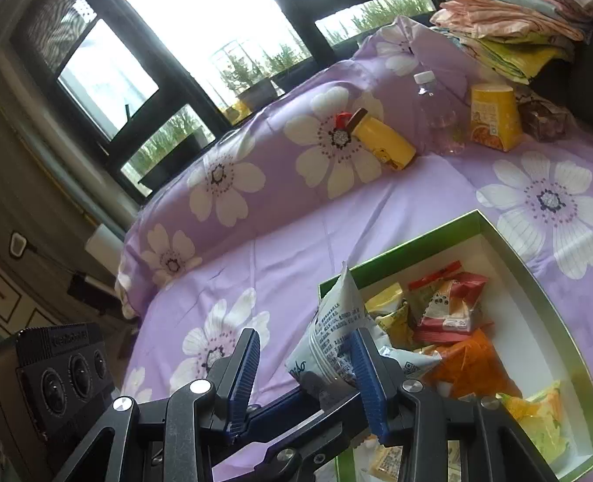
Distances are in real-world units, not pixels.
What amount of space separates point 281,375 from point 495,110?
0.547 metres

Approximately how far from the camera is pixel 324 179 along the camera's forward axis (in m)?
0.573

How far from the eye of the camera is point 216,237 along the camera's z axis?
0.688 m

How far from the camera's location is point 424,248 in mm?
270

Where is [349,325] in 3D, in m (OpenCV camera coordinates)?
(0.025, 0.039, 0.119)

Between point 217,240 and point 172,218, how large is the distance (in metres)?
0.150

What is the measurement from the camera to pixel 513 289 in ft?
0.682

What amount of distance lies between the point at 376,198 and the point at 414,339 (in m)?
0.279

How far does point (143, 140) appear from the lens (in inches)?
45.86

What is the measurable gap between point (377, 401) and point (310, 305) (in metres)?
0.314

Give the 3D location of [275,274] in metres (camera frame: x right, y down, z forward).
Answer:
(-0.038, 0.060, 0.477)

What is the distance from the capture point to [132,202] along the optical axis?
133.5 centimetres

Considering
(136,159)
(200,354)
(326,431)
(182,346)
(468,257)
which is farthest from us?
(136,159)

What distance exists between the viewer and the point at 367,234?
16.09 inches

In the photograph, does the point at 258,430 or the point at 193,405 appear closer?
the point at 193,405

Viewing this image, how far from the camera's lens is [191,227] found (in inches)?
27.17

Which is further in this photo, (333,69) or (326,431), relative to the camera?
(333,69)

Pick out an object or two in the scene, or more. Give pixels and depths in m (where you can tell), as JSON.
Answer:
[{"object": "white snack packet", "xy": [337, 317], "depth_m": 0.122}, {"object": "green box", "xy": [539, 324]}]
